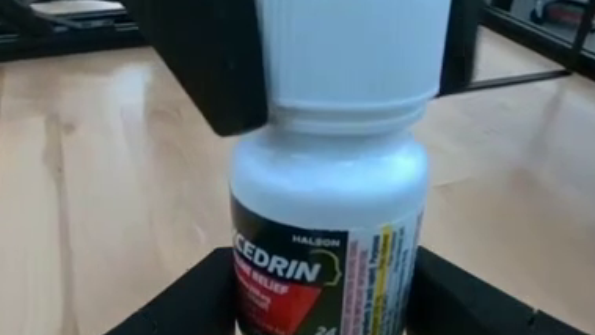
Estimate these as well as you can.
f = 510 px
In this photo, of pixel (32,18) and the red-and-black label at (288,287), the more distant one is pixel (32,18).
Measured from the camera, the closer of pixel (473,189) and pixel (564,326) is pixel (564,326).
Measured from the camera, pixel (226,8) is 7.0 centimetres away.
The camera is separated from pixel (215,2) by 6.9 centimetres.
The distance between the lens and pixel (33,139) is 36.9 centimetres.
